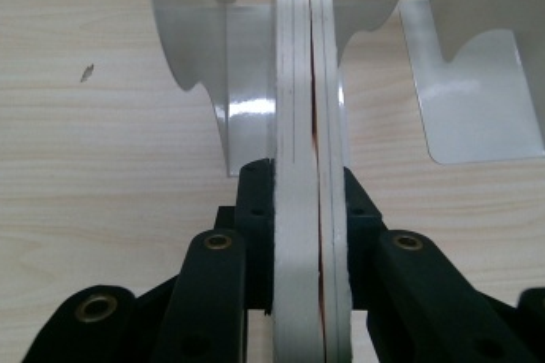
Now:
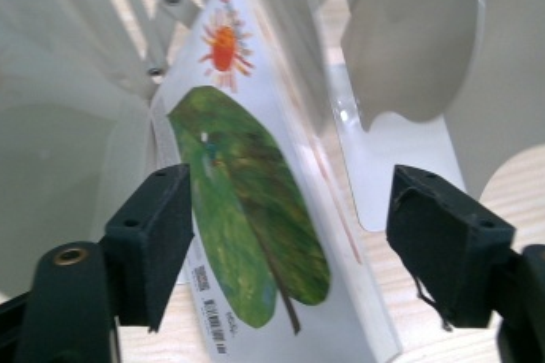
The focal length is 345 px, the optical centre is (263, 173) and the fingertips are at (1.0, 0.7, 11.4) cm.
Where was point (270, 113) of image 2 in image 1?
out of view
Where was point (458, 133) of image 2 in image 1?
[535, 76]
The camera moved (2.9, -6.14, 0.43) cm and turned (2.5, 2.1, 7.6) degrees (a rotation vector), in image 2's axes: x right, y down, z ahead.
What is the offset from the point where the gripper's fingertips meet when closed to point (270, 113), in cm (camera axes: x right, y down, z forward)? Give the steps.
Match in image 1: out of view, so can't triangulate
Depth ≈ 13.8 cm
Right of the camera = (x − centre x) × depth ÷ focal length = (270 − 263) × 13.8 ÷ 345 = 0.3 cm
Down from the camera = (y − centre y) × depth ÷ focal length = (113 − 173) × 13.8 ÷ 345 = -2.4 cm
From the fingertips = (right, down, depth) − fingertips = (0.3, -2.4, 13.8) − (1.0, 0.7, 11.4) = (-0.7, -3.1, 2.4) cm
Between the fingers? no
